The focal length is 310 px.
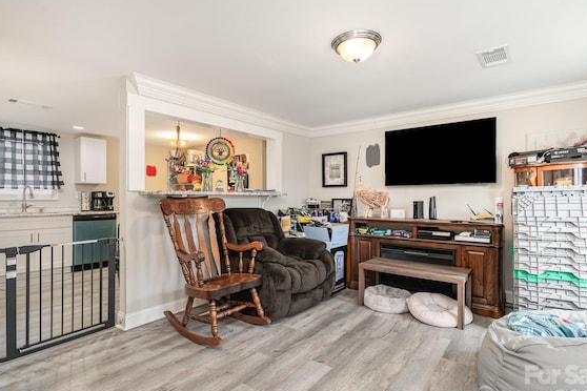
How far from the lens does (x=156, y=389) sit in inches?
75.9

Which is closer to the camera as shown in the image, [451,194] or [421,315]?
[421,315]

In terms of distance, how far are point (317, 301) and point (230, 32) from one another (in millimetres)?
2610

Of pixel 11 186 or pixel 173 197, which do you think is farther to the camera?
pixel 11 186

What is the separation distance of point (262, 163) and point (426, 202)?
7.93 feet

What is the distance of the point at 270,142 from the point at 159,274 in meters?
2.31

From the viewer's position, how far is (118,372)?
2.12 metres

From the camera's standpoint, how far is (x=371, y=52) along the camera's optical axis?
2.30m

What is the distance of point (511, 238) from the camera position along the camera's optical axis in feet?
11.2

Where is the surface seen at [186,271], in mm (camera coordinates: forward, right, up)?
(2763, -939, -674)

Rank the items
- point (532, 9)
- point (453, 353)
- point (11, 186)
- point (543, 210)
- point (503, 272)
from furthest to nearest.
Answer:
point (11, 186) → point (503, 272) → point (543, 210) → point (453, 353) → point (532, 9)

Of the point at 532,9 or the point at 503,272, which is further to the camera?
the point at 503,272

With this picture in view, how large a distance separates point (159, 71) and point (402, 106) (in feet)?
9.03

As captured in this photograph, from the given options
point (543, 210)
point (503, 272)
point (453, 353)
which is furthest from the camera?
point (503, 272)

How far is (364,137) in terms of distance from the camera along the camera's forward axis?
460cm

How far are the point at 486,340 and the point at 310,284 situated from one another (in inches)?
61.5

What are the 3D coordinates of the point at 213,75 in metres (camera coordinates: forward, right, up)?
(2.94, -0.74, 1.11)

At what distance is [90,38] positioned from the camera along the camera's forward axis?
2.29 meters

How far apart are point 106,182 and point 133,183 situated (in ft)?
11.6

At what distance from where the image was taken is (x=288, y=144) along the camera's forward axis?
15.6 feet

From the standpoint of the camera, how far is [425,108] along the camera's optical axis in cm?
395

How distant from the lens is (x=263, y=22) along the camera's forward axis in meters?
2.06

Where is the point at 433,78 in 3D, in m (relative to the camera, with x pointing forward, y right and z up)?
(2.99, 1.33, 1.11)
